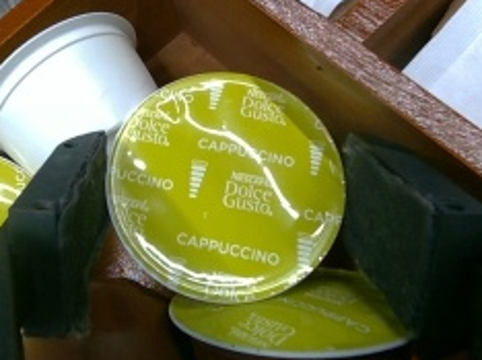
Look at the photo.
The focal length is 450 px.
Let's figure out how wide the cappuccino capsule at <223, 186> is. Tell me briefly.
Close to 4.5cm.
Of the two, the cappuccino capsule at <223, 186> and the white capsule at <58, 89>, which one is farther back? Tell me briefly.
The white capsule is deeper.
